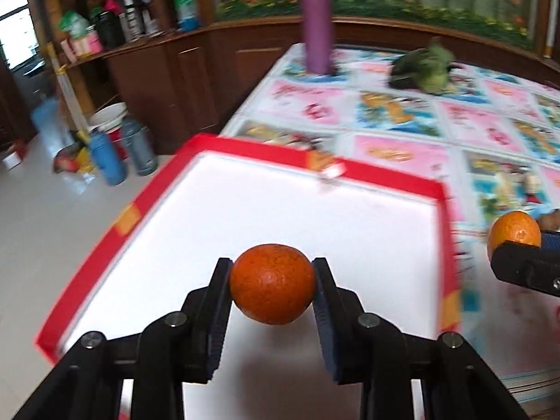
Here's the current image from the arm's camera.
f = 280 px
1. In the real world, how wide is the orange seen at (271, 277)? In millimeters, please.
It measures about 32 millimeters.
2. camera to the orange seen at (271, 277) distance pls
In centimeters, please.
9.6 centimeters, roughly.
